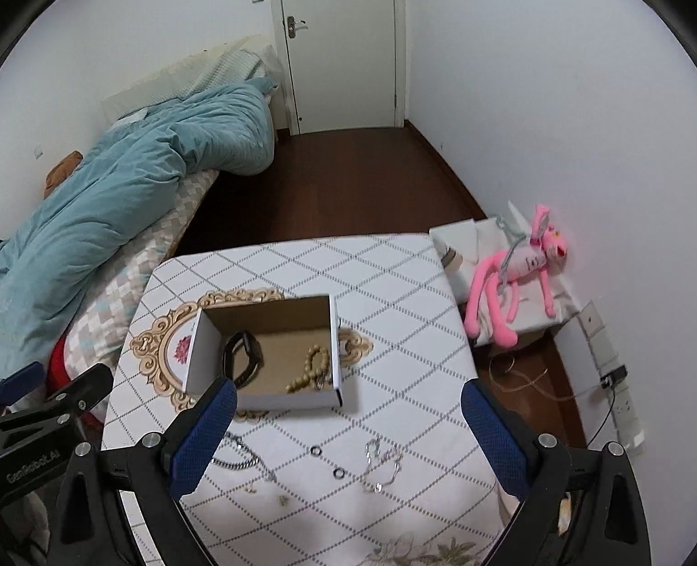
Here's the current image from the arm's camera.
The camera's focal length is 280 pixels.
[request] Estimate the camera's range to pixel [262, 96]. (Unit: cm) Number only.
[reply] 132.4
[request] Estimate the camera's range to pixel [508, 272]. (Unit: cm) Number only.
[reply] 70.9
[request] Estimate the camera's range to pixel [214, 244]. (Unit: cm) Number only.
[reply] 122.5
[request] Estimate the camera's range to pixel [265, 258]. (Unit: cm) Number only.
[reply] 48.4
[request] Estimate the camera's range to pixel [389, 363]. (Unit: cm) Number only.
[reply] 34.8
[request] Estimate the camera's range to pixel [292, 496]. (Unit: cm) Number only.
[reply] 24.2
